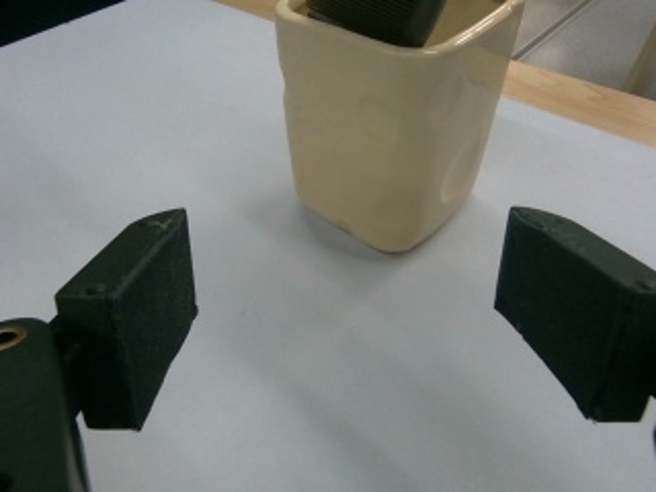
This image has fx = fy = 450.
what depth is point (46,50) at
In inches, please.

15.8 inches

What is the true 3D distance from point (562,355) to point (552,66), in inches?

76.9 inches

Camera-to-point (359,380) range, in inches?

7.4 inches

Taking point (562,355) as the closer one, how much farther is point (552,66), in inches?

64.1 inches

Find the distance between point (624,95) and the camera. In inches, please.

14.6 inches

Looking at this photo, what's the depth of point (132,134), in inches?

12.2 inches

